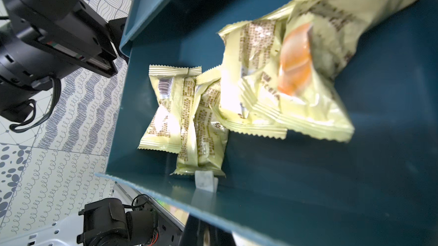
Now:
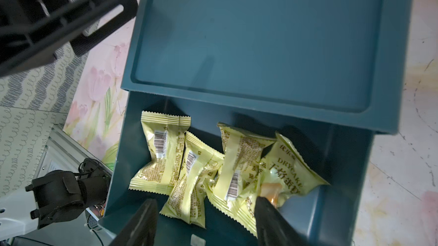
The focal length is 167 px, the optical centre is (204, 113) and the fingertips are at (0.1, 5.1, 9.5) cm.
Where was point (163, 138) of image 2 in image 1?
[168, 82]
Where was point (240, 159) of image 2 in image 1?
[249, 53]
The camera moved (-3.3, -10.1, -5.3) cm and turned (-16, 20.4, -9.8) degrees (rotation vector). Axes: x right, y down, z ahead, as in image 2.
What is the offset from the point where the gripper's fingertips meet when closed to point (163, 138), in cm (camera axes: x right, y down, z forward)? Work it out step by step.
Match in image 1: (168, 82)
Lens distortion: small
Without the rotation = (168, 82) rotated by (16, -20.4, 9.8) degrees = (101, 6)
Shift in y = 6 − 138 = -132 px
Pixels from centre = 6 − 113 = -107 px
Depth = (focal length × move down − pixels from centre × move ahead) ÷ shift = (167 × (-10.1) − (-107) × (-5.3)) ÷ (-132) = (-1686.7 − 567.1) ÷ (-132) = -2253.8 ÷ (-132) = 17.1 cm
Right of the camera = (x − centre x) × depth ÷ focal length = (163 − 204) × 17.1 ÷ 167 = -4.2 cm
Down from the camera = (y − centre y) × depth ÷ focal length = (138 − 113) × 17.1 ÷ 167 = 2.6 cm
Offset = (right, down, depth) − fingertips = (-4.2, 2.6, 17.1) − (0.1, 5.1, 9.5) = (-4.3, -2.5, 7.6) cm
Would closing now pinch that exact spot? no
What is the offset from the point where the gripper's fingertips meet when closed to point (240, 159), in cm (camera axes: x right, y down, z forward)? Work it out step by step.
Match in image 1: (249, 53)
Lens distortion: small
Without the rotation = (249, 53) rotated by (16, -20.4, 9.8) degrees = (205, 2)
Shift in y = 2 − 159 = -157 px
Pixels from centre = 2 − 113 = -111 px
Depth = (focal length × move down − pixels from centre × move ahead) ÷ shift = (167 × (-10.1) − (-111) × (-5.3)) ÷ (-157) = (-1686.7 − 588.3) ÷ (-157) = -2275 ÷ (-157) = 14.5 cm
Right of the camera ≈ 3.2 cm
Down from the camera ≈ 3.7 cm
Offset = (right, down, depth) − fingertips = (3.2, 3.7, 14.5) − (0.1, 5.1, 9.5) = (3.1, -1.4, 5.0) cm
Would closing now pinch that exact spot? no
